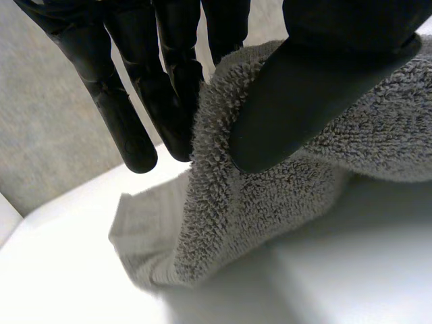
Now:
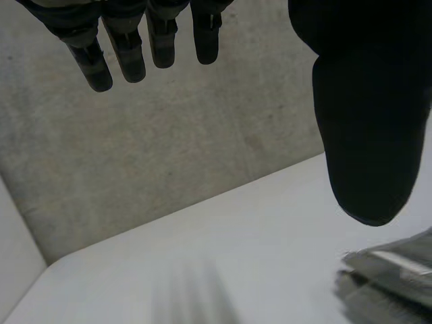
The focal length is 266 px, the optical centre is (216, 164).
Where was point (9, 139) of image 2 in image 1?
out of view
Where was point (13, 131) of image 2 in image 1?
out of view
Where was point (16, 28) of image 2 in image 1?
out of view
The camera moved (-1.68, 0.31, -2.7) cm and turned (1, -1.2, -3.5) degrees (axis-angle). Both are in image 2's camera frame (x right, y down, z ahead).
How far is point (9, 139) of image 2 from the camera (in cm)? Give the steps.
Match in image 1: out of view, so can't triangulate
Estimated depth ≈ 61.8 cm
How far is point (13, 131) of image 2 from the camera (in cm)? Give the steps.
Match in image 1: out of view, so can't triangulate
Estimated depth ≈ 61.7 cm
